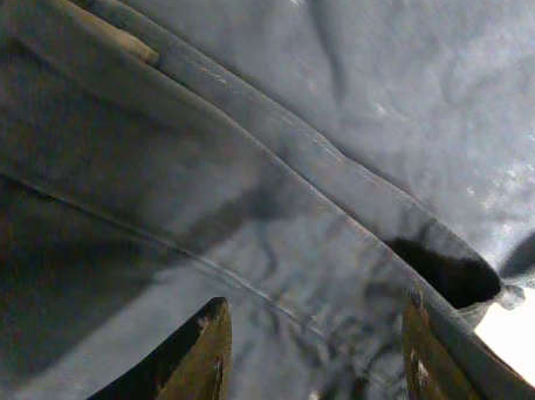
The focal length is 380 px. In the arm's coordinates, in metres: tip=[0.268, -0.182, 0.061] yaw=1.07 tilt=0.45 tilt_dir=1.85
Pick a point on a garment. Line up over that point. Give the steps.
Garment: pixel (357, 114)
Spot straight below the gripper: (261, 254)
Gap right in the picture ≈ 0.039 m
Gap up in the picture ≈ 0.058 m
Picture right, in the arm's axes = (cos(yaw), sin(yaw)) = (cos(1.07), sin(1.07)) = (0.480, 0.877)
Picture up, in the arm's axes = (-sin(yaw), cos(yaw)) = (-0.877, 0.480)
Move = gap right × picture right + gap up × picture up = 0.039 × (0.480, 0.877) + 0.058 × (-0.877, 0.480) = (-0.032, 0.062) m
Target = tip + move = (0.268, -0.182) + (-0.032, 0.062) = (0.236, -0.120) m
Length of the move = √((-0.032)² + 0.062²) = 0.070 m
Lined up already (within 0.02 m)? 0.070 ≥ 0.02, so no
